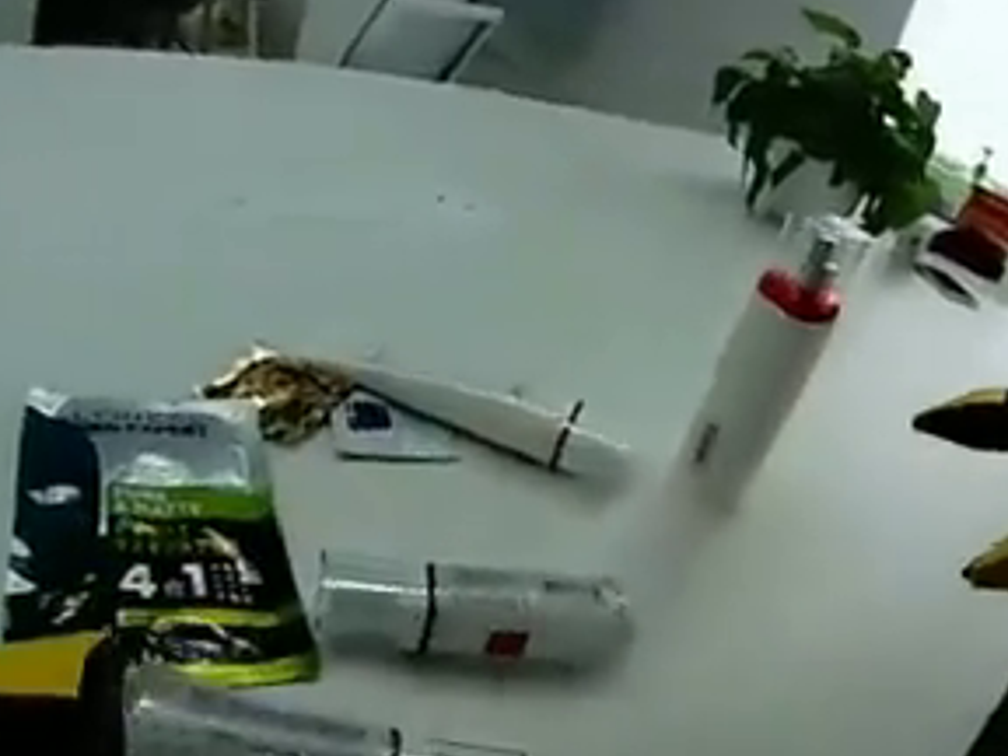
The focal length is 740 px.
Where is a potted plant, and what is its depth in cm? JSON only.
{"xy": [845, 113], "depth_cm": 100.1}
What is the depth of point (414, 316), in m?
0.49
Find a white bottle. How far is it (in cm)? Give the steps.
Location: (764, 365)
Opposite edges: (728, 341), (806, 380)
Apparent size = √((806 - 728)² + (380 - 341)²) = 87 px
Physical size ≈ 4.7 cm
Depth = focal length × physical size / apparent size = 740 × 4.7 / 87 = 40.0 cm
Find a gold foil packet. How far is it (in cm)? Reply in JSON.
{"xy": [292, 390], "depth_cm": 36.7}
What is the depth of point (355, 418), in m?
0.37
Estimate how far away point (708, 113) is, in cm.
296.0
